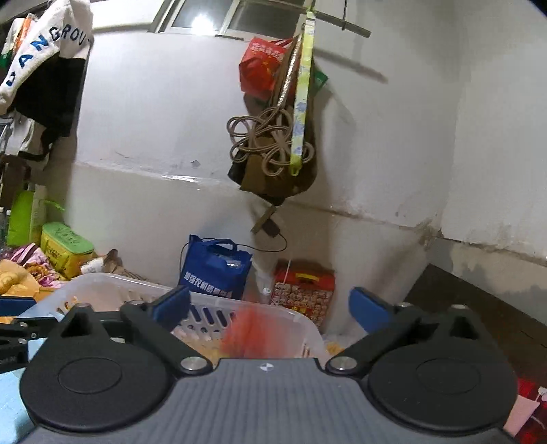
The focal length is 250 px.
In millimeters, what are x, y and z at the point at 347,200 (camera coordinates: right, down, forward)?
(329, -123, 1057)

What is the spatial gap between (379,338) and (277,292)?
3.305 feet

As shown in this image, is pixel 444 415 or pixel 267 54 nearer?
pixel 444 415

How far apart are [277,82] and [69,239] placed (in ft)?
3.515

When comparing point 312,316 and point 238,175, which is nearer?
point 238,175

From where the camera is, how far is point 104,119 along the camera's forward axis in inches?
35.37

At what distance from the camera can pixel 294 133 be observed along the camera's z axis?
724mm

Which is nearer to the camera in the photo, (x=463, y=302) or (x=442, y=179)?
(x=463, y=302)

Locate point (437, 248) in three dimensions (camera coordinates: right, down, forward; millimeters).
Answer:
(850, 97, 1101)

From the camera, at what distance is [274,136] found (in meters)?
0.764

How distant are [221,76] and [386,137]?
775mm

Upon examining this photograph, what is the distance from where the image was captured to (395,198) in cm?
107.2

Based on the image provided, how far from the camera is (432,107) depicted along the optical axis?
39.65 inches

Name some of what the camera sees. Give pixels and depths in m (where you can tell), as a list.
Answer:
- basket (113, 283): 0.268 m
- red box (253, 335)

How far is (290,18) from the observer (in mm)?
948

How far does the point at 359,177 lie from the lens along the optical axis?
104.3 cm

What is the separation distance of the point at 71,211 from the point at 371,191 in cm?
140.5

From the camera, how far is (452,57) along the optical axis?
95.9cm
